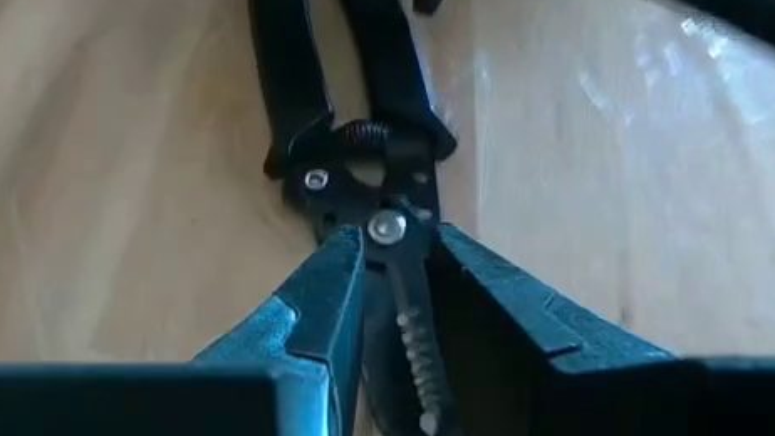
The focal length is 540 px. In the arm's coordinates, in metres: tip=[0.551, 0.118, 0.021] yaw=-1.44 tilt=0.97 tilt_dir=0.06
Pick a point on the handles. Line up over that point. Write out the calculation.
Handles: pixel (307, 37)
Going straight down, the gripper lands at: (386, 281)
Gap right in the image ≈ -0.021 m
Gap up in the image ≈ 0.073 m
Image right, in the arm's axes = (cos(yaw), sin(yaw)) = (cos(-1.44), sin(-1.44)) = (0.130, -0.991)
Image up, in the arm's axes = (-sin(yaw), cos(yaw)) = (0.991, 0.130)
Move = gap right · image right + gap up · image up = -0.021 · (0.130, -0.991) + 0.073 · (0.991, 0.130) = (0.070, 0.030) m
Target = tip + move = (0.551, 0.118) + (0.070, 0.030) = (0.621, 0.148) m
Length of the move = √(0.070² + 0.030²) = 0.076 m
Lined up before the move (within 0.02 m)? 0.076 ≥ 0.02, so no
